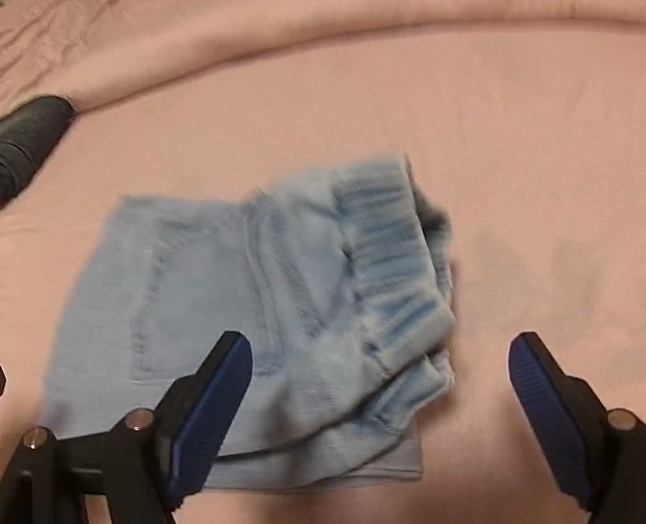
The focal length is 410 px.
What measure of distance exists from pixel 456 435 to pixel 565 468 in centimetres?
10.1

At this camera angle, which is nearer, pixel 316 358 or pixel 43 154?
pixel 316 358

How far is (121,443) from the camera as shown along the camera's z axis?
0.242ft

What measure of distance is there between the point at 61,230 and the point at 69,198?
0.064m

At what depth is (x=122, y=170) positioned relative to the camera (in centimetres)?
42.6

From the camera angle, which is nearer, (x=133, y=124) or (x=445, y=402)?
(x=445, y=402)

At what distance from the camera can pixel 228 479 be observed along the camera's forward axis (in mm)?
171

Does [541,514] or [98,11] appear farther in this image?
[98,11]

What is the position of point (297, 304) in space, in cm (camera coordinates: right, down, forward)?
(-1.2, 1.9, 18.0)

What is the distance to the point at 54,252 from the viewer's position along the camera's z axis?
0.355 meters

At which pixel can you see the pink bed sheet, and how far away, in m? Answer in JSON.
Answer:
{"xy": [614, 171], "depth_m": 0.242}

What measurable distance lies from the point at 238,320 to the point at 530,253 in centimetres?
17.4

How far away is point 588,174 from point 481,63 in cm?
21.9

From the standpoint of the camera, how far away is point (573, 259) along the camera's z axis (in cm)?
20.7

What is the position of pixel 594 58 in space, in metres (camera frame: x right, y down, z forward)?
(0.319, -0.245, 0.358)

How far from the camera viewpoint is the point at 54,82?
603 mm

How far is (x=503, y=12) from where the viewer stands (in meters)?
0.447

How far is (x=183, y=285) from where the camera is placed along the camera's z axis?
9.45 inches
